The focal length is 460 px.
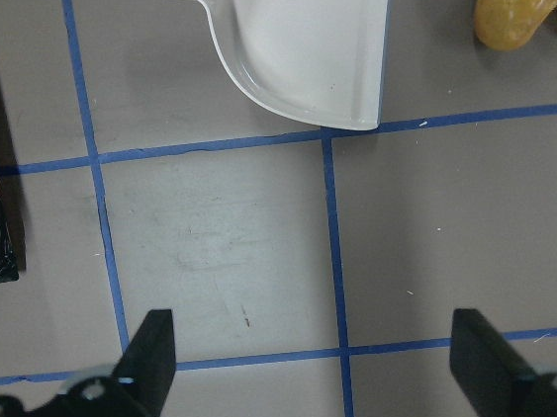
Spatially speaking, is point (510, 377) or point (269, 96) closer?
point (510, 377)

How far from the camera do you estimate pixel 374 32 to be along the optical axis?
441mm

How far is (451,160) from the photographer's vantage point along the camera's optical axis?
0.47 meters

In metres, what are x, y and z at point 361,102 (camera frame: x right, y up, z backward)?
(0.082, 0.105, -0.456)

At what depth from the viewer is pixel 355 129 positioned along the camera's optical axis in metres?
0.45

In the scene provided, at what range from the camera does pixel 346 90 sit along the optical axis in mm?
453

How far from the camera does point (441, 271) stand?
48.8 centimetres

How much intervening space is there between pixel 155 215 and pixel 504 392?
416 millimetres

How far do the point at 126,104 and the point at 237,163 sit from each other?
0.13 meters

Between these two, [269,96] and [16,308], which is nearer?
[269,96]

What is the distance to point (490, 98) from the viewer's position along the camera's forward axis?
0.46 m

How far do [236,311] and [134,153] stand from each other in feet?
0.65

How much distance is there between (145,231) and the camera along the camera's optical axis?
19.18 inches

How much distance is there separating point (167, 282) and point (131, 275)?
1.56 inches

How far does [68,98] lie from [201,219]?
18.0 cm

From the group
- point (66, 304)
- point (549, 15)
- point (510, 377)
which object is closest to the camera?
point (510, 377)

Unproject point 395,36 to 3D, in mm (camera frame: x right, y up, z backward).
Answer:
(113, 168, -447)

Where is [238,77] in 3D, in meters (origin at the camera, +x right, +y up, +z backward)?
(-0.039, 0.130, -0.455)

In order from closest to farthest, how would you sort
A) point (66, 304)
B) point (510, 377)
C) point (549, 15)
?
point (510, 377), point (549, 15), point (66, 304)

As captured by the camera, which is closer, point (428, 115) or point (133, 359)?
point (133, 359)

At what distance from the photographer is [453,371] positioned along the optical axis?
142 mm

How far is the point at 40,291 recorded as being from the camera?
502 mm

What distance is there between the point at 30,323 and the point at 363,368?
36.9cm
